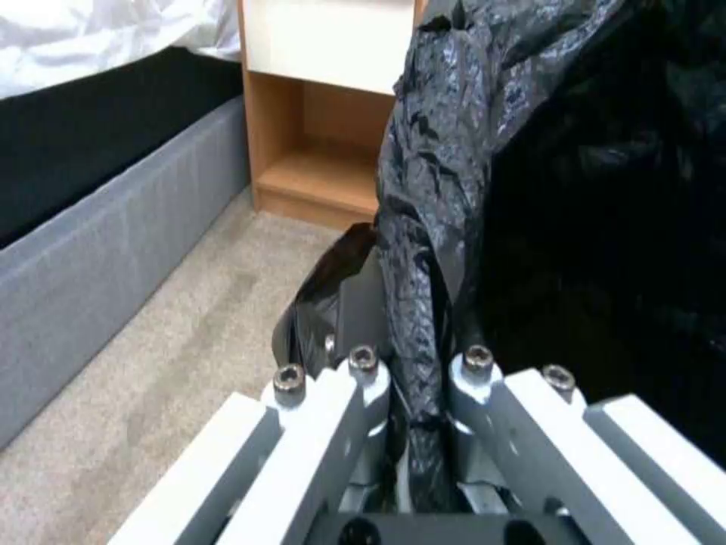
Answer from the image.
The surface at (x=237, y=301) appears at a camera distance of 29.5in.
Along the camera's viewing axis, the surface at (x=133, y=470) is 20.1in out.
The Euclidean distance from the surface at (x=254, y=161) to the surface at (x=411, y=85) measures 34.3in.
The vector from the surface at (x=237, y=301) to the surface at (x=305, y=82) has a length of 23.9in.
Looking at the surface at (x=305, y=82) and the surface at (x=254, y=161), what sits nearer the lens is the surface at (x=254, y=161).
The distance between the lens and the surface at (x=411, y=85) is 4.8in.
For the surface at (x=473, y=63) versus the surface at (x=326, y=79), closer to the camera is the surface at (x=473, y=63).
